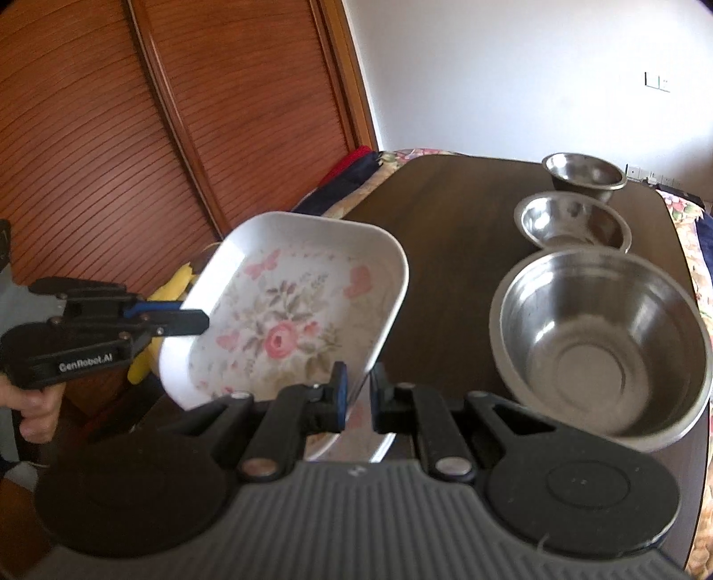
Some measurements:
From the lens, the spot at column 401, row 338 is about 9.9 inches away.
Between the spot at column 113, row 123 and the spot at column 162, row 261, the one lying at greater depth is the spot at column 162, row 261.
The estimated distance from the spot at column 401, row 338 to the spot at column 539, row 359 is 4.2 inches.
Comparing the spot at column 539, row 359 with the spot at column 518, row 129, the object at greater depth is the spot at column 518, row 129.
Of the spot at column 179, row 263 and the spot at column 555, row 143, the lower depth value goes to the spot at column 179, row 263.
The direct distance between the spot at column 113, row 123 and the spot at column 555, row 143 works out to 77.8 inches.
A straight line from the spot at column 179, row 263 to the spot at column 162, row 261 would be 2.0 inches long.
